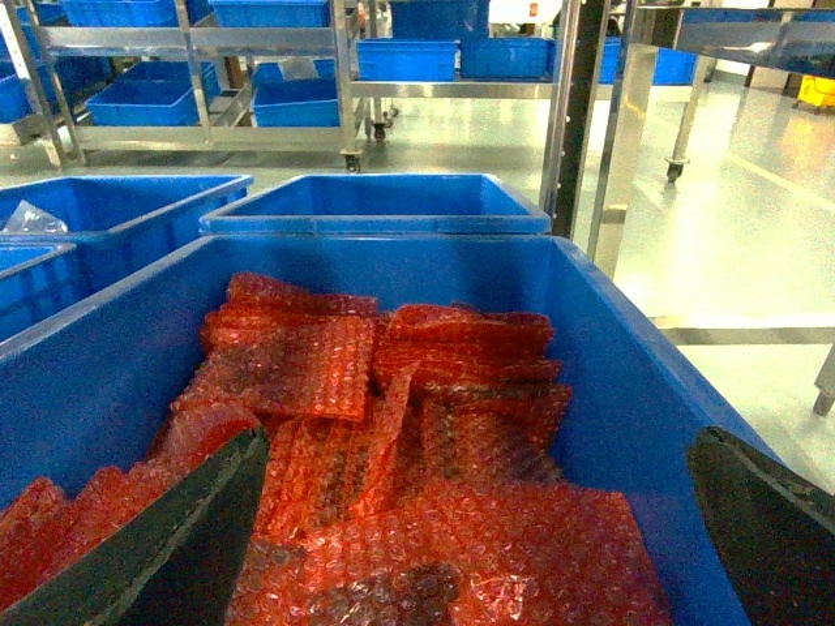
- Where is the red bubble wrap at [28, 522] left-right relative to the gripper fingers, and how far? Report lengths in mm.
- 190 millimetres to the left or so.
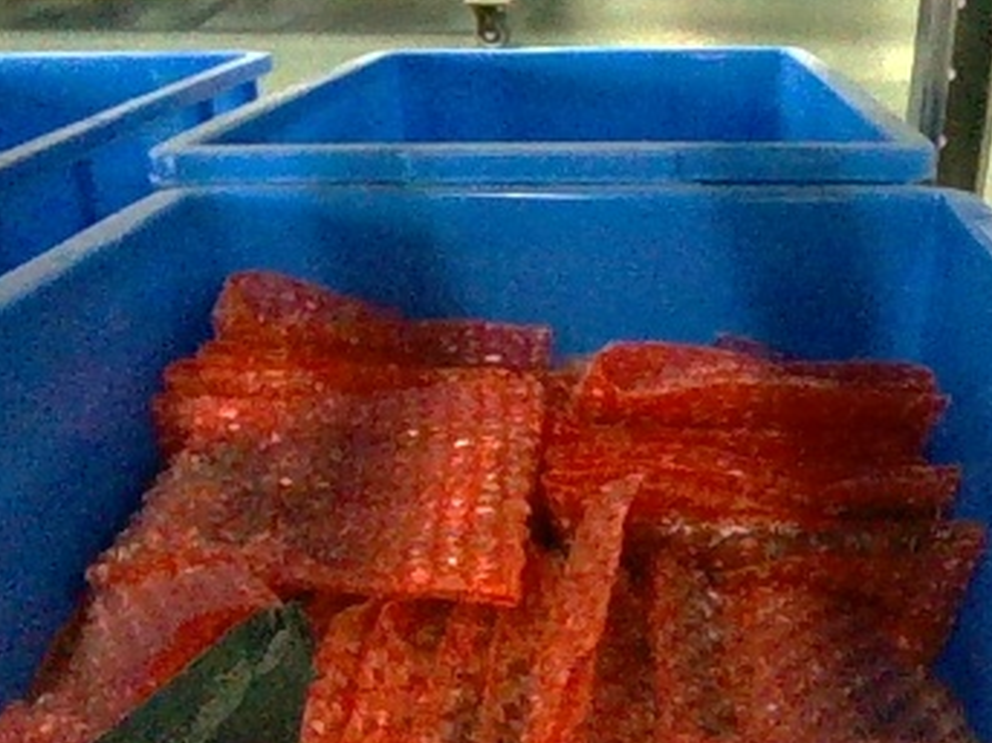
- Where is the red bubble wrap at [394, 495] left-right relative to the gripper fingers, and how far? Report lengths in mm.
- 102 millimetres to the left or so.
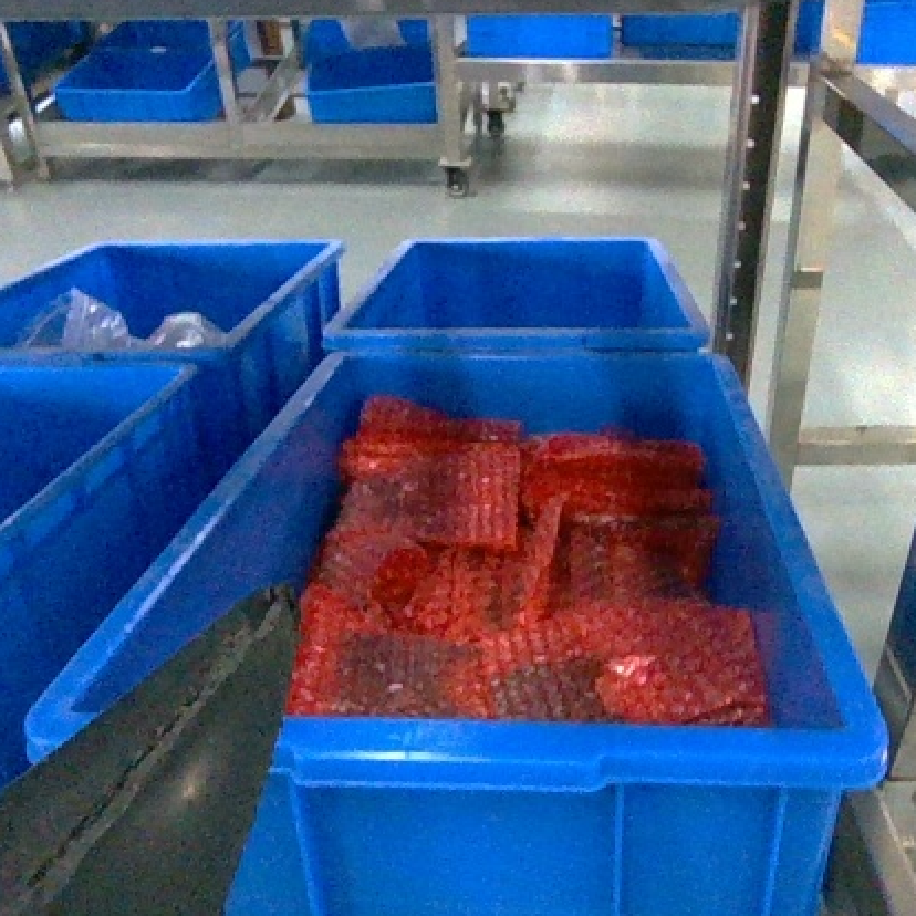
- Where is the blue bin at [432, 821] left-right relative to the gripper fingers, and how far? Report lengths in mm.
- 68 millimetres to the left or so.
